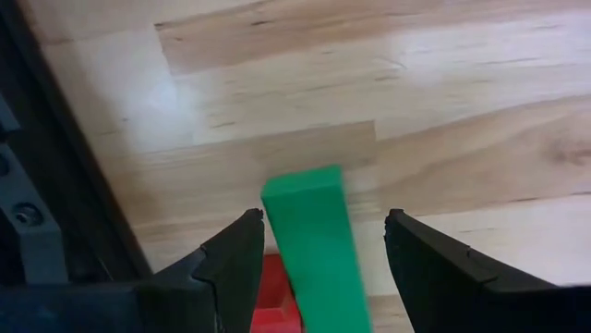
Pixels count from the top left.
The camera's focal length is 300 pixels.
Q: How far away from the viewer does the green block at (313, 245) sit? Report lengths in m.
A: 0.116 meters
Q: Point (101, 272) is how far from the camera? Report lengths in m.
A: 0.119 meters
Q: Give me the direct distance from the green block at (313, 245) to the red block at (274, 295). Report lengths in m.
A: 0.026 meters
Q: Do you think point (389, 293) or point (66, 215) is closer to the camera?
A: Point (66, 215)
